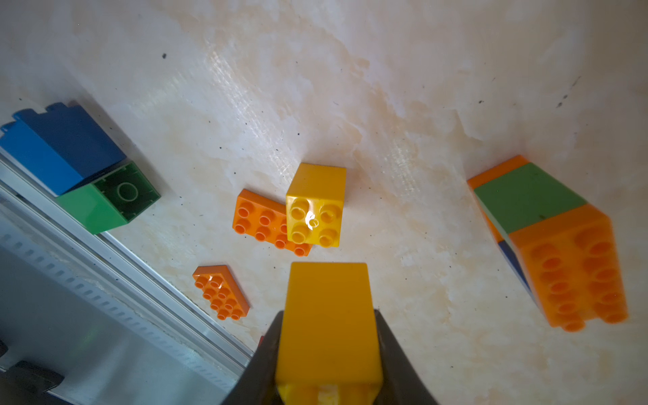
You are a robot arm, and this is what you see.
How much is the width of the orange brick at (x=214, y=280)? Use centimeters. 3.1 centimeters
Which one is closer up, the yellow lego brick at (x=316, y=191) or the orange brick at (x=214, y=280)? The yellow lego brick
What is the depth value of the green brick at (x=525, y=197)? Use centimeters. 11.6 centimeters
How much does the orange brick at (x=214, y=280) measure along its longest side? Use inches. 2.6 inches
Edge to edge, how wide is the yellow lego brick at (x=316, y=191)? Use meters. 0.032 meters
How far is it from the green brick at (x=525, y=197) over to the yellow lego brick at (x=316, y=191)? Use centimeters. 10.8 centimeters
